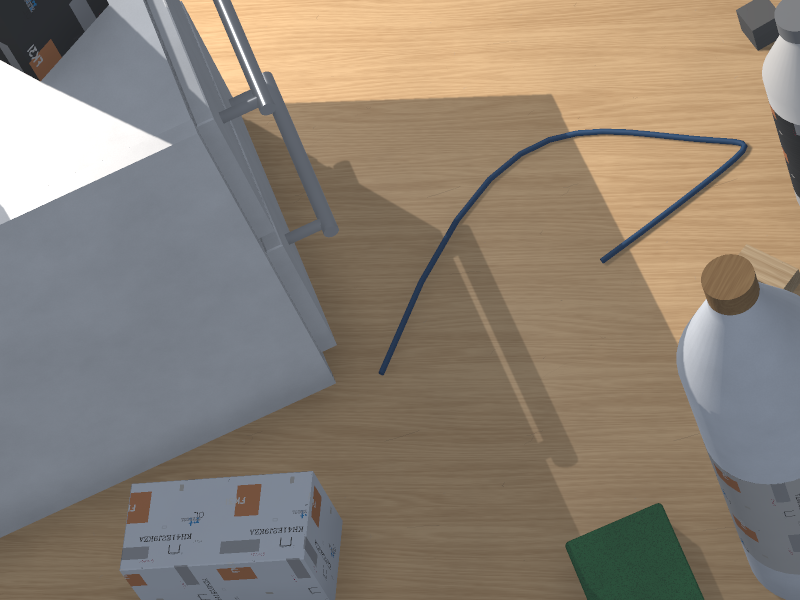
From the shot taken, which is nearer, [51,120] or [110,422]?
[51,120]

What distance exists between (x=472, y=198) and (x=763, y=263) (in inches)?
8.87

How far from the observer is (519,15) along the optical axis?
2.184 metres

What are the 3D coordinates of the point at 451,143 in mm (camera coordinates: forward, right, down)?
(2137, 37, -112)

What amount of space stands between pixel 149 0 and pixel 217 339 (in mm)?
231

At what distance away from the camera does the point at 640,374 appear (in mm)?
1989

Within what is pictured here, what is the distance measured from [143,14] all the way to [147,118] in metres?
0.084

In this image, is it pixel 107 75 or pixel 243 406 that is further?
pixel 243 406

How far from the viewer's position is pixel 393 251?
209.9cm

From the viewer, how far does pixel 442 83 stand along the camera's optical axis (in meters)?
2.169

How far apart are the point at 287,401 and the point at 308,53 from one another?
0.306 metres

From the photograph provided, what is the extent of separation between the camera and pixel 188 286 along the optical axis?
6.297 feet

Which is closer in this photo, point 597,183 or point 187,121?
point 187,121

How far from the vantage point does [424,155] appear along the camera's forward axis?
7.013 feet

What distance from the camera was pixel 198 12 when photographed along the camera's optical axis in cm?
227.1

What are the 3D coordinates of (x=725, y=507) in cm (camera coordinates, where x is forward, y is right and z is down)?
(191.7, 21.0, 13.4)

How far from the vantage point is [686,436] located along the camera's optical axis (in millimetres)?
1953
